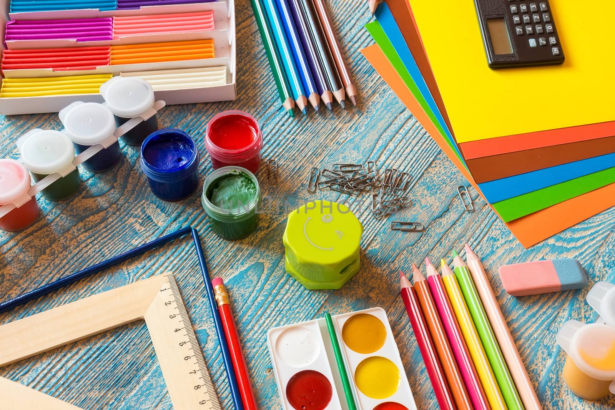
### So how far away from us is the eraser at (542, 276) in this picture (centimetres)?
53.1

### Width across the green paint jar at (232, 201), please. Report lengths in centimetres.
3.8

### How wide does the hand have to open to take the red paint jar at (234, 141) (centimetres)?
3.9

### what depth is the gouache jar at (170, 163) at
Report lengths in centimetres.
54.4

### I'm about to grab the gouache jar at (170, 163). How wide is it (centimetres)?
3.9

